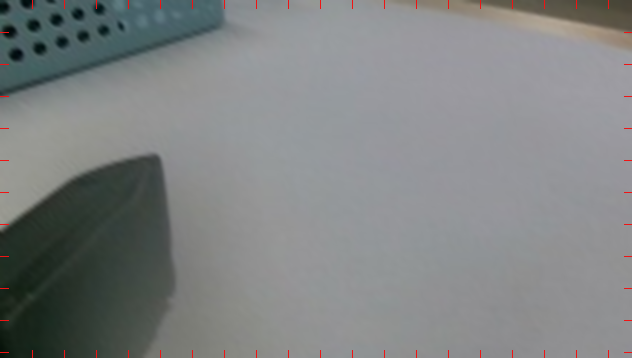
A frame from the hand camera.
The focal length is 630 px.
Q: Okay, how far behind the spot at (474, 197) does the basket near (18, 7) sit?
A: That's about 13.6 cm.
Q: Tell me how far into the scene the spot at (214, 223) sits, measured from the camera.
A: It's roughly 28.7 cm from the lens.
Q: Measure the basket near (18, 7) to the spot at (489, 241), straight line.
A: Roughly 33.3 cm in a straight line.
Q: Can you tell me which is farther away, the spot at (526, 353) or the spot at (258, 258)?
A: The spot at (258, 258), by depth.
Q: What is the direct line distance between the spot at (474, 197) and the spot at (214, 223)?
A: Roughly 11.6 cm.
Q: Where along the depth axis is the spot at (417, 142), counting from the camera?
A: Roughly 33.1 cm.
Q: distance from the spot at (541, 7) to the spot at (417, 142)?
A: I get 139.4 cm.
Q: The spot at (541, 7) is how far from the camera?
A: It's 154.7 cm away.
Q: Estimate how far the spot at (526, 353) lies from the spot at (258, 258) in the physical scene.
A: About 11.2 cm.
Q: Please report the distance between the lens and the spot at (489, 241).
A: 25.4 cm from the camera.
